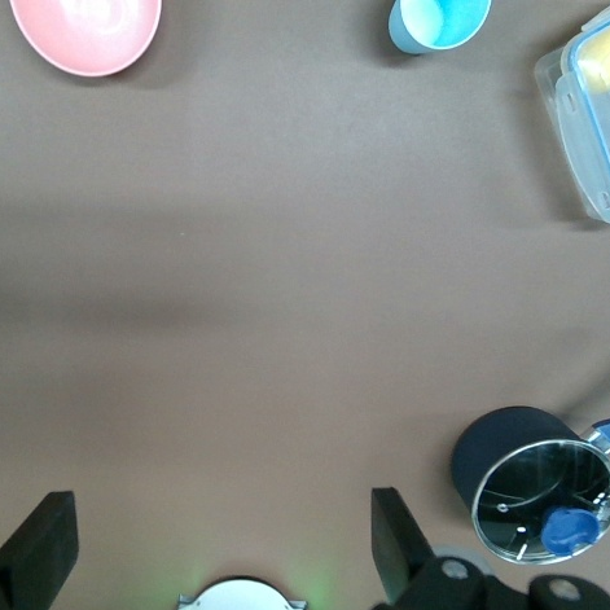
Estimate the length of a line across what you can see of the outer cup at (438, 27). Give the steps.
Physical size ≈ 8.6 cm
Endpoints: (389, 27), (481, 27)
Size in the image = 481 - 389 = 92 px
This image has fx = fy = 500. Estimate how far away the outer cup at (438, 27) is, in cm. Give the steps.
Depth = focal length * physical size / size in the image = 500 * 8.6 / 92 = 46.7 cm
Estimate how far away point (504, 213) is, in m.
0.554
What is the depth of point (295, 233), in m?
0.560
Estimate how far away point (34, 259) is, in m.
0.567
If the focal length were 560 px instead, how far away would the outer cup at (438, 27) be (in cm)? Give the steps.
Depth = focal length * physical size / size in the image = 560 * 8.6 / 92 = 52.3 cm
